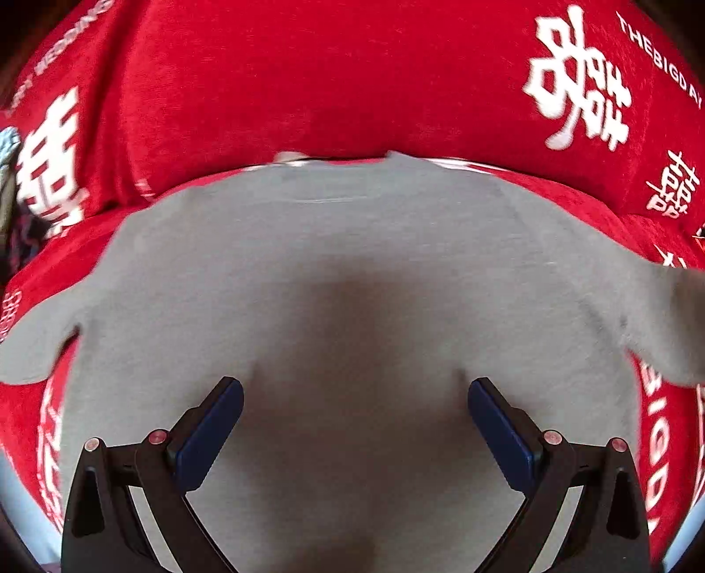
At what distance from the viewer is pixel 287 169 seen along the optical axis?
246 millimetres

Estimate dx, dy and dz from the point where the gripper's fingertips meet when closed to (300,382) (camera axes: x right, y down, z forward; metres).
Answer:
(-0.026, 0.005, -0.005)

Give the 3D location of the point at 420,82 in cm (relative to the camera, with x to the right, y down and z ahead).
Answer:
(5.9, -19.8, 18.4)

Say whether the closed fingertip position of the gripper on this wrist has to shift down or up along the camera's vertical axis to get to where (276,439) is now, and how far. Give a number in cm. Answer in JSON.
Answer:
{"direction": "down", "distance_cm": 2.8}

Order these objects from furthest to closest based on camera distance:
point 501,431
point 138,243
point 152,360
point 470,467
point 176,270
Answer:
point 138,243 > point 176,270 > point 152,360 > point 470,467 > point 501,431

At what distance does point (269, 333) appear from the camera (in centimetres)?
14.1

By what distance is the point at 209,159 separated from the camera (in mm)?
261

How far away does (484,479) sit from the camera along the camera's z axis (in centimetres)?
9.2

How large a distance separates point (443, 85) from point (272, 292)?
23.4 cm

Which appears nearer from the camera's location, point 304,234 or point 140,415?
point 140,415

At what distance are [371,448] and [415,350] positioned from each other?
0.173ft

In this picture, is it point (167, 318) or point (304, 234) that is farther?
point (304, 234)

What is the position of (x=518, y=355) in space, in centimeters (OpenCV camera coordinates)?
(8.7, 2.9, 12.4)

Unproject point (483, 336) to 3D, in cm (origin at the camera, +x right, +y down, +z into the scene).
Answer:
(6.8, 1.9, 13.3)

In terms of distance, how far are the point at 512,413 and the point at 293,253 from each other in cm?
15.2

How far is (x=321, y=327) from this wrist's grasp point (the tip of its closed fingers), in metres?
0.029

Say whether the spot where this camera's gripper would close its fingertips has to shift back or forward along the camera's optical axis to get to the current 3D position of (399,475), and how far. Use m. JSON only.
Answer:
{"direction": "back", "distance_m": 0.032}

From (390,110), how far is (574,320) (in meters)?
0.234

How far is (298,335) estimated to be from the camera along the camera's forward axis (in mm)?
140

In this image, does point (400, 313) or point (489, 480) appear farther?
point (400, 313)

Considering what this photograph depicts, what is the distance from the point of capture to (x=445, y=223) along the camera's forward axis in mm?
183

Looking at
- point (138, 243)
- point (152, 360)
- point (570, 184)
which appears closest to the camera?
point (152, 360)

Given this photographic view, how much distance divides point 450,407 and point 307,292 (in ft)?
0.322

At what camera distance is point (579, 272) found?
151 mm

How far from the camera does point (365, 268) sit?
0.534 feet

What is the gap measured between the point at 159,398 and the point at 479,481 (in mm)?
169

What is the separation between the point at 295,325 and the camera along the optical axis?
14.3cm
